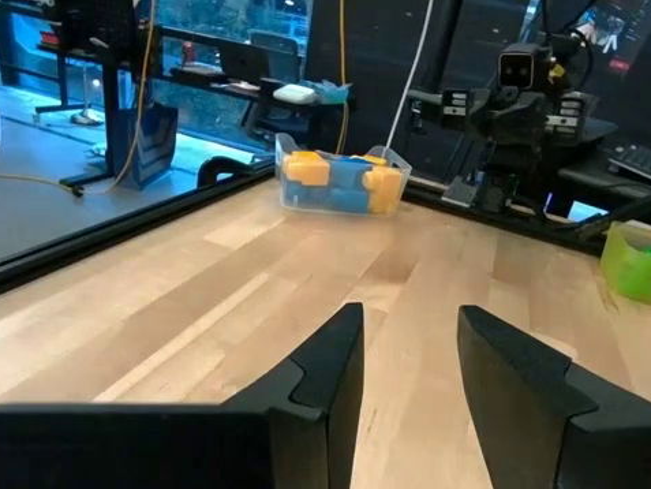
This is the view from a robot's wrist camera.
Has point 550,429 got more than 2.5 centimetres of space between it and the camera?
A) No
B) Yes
B) Yes
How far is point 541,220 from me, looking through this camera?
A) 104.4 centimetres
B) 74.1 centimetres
B) 74.1 centimetres
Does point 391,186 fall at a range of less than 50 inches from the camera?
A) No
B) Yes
B) Yes
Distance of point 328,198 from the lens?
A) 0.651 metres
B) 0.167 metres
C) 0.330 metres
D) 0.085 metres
A) 0.651 metres
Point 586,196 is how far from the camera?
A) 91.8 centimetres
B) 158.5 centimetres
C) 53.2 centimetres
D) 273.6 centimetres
A) 91.8 centimetres
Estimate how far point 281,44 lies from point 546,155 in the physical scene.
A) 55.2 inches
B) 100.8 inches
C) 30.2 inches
B) 100.8 inches
